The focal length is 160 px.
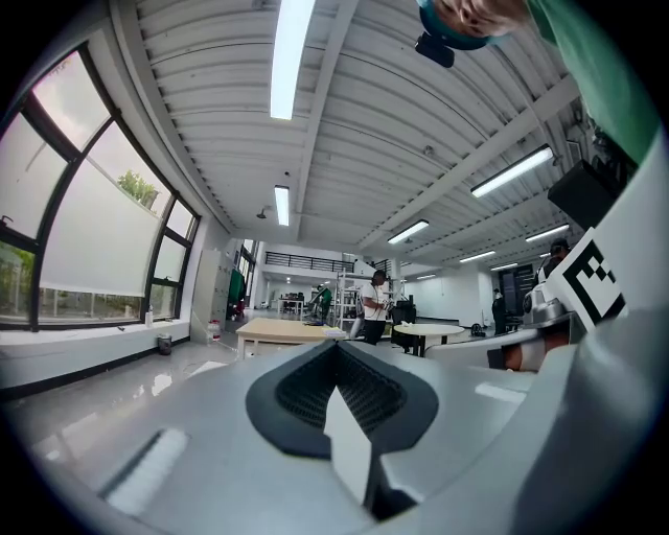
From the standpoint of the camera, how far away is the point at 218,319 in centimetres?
284.4

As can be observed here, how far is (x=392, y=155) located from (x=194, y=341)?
14.568ft

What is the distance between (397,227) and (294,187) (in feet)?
8.277

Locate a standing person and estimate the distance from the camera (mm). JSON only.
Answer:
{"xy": [373, 306], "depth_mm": 2249}

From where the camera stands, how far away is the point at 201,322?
236.3cm

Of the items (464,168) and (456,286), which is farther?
(456,286)

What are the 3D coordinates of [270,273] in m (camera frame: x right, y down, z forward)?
(-1.963, 0.287, 4.821)

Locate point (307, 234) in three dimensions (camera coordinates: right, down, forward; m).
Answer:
(-0.676, -0.840, 4.359)

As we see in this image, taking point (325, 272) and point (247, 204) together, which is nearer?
point (247, 204)

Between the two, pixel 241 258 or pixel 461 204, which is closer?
pixel 461 204

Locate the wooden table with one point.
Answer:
(281, 328)

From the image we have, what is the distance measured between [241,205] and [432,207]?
3867mm

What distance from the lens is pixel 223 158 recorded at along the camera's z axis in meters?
1.741

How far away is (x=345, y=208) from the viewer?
302.2 centimetres

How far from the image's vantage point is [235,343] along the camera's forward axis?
270.0 cm

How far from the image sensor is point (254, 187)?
2.445 meters

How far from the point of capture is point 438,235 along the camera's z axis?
375.0 cm

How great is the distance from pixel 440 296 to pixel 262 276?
6.110m

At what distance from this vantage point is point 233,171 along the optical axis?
2034mm
